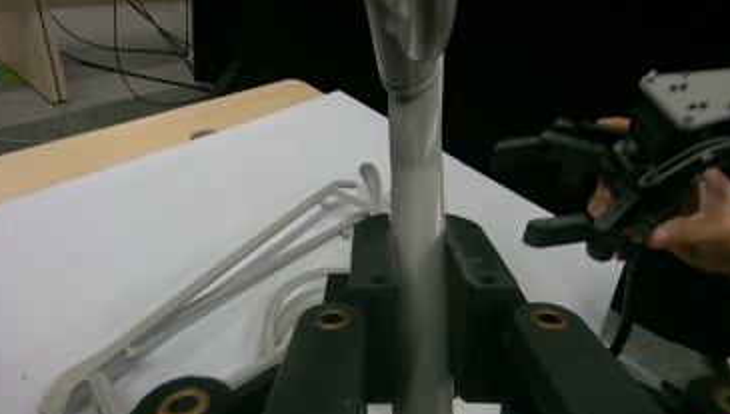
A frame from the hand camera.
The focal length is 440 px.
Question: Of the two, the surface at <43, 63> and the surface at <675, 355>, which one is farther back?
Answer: The surface at <43, 63> is further.

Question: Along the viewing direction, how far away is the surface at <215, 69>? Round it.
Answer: Somewhere near 158cm.

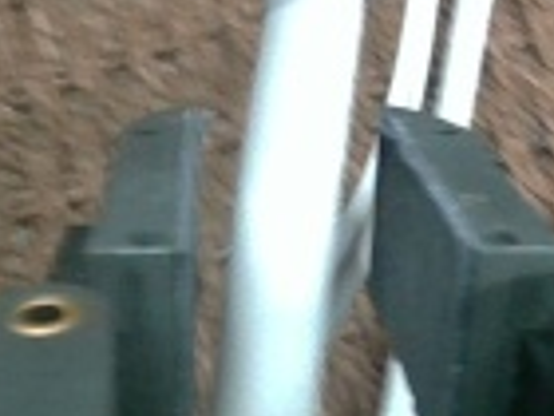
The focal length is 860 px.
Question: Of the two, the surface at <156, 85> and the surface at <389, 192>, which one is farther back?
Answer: The surface at <156, 85> is further.

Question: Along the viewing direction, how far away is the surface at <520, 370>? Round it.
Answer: Somewhere near 8cm.

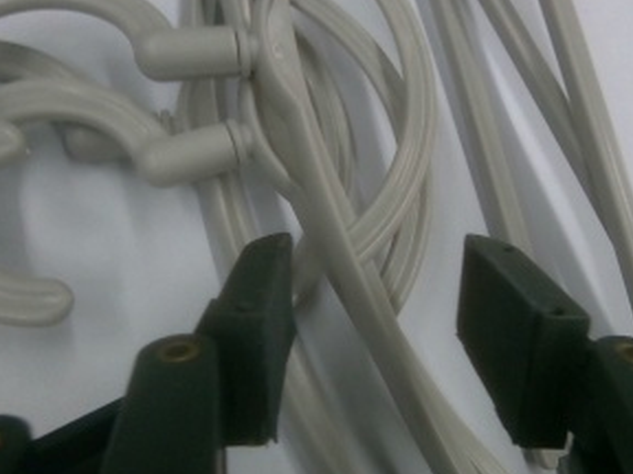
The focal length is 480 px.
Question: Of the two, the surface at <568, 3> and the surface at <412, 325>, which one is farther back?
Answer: The surface at <568, 3> is further.

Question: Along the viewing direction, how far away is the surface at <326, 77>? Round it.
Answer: Somewhere near 17cm.

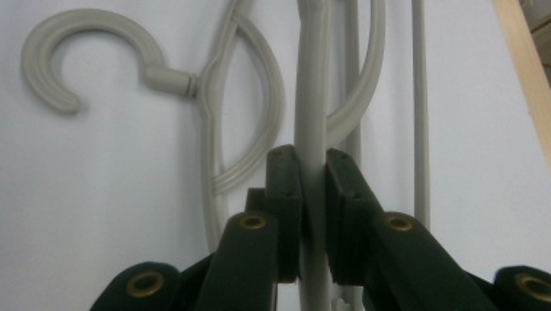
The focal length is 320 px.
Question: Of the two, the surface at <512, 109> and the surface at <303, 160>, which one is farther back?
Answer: The surface at <512, 109> is further.

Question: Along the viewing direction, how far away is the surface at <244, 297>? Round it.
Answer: Somewhere near 5cm.

